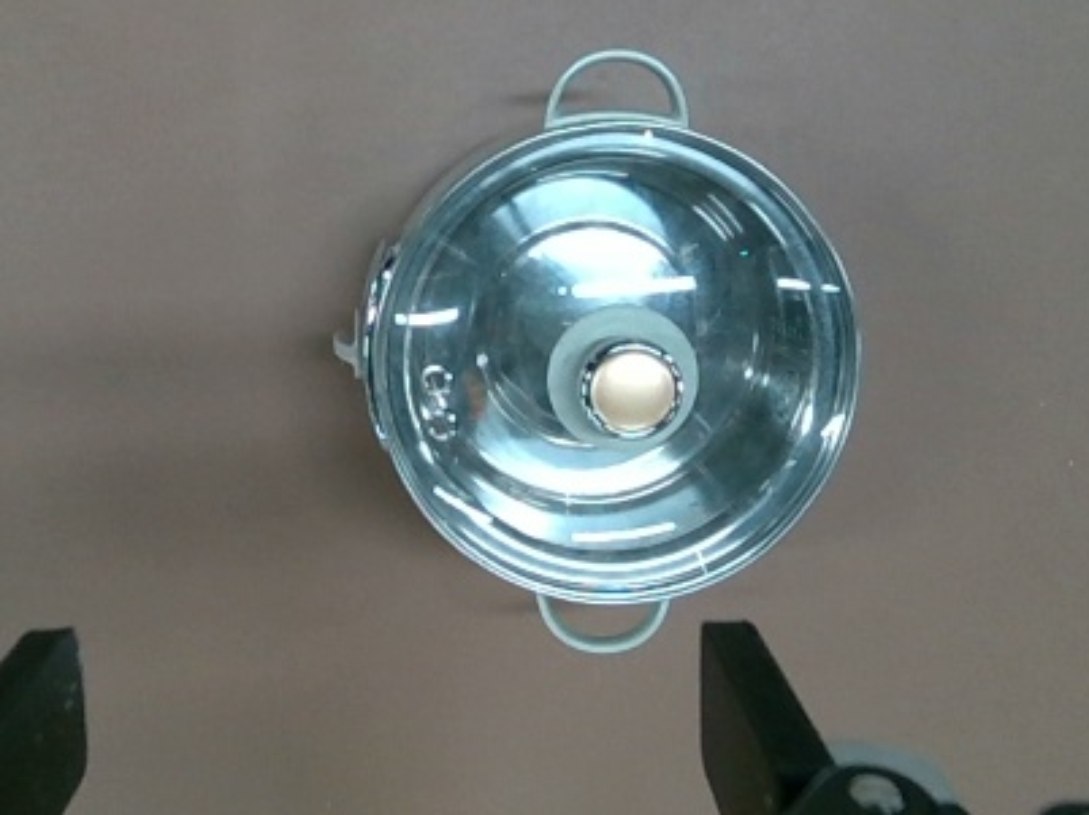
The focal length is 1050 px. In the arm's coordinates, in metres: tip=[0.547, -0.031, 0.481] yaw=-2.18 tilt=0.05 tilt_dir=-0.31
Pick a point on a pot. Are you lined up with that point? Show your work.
Pot: pixel (616, 375)
Going straight down, the gripper lands at: (447, 320)
Offset right in the picture: about 0.076 m
Offset up in the picture: about -0.011 m
Picture right, in the arm's axes = (cos(yaw), sin(yaw)) = (cos(-2.18), sin(-2.18)) = (-0.572, -0.820)
Picture up, in the arm's axes = (-sin(yaw), cos(yaw)) = (0.820, -0.572)
Move = offset right * picture right + offset up * picture up = 0.076 * (-0.572, -0.820) + (-0.011) * (0.820, -0.572) = (-0.052, -0.056) m
New position = tip + move = (0.547, -0.031) + (-0.052, -0.056) = (0.495, -0.087) m
Distance to move = sqrt((-0.052)^2 + (-0.056)^2) = 0.076 m
Lined up (within 0.02 m)? 0.076 >= 0.02, so no
